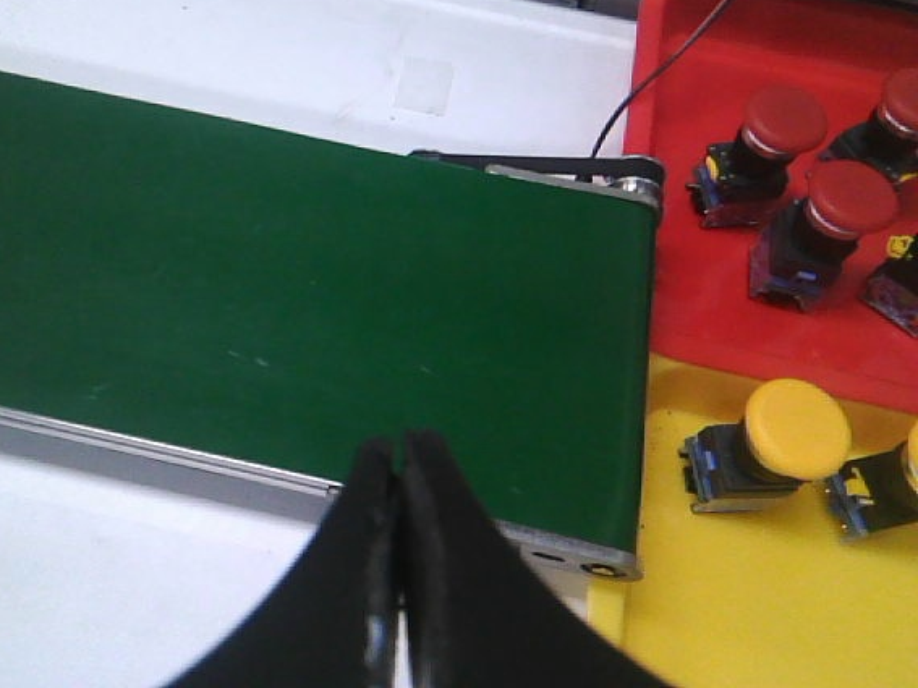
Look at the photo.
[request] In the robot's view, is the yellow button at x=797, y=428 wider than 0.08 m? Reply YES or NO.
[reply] NO.
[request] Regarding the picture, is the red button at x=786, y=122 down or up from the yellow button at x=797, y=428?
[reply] Up.
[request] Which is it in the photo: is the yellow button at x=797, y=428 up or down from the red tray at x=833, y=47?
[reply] Down.
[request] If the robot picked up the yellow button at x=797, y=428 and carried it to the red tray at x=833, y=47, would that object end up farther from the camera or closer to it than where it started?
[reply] Farther.
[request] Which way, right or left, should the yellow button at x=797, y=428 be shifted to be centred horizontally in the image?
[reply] Left.
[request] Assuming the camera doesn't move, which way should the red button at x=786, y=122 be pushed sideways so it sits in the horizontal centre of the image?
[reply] Left.
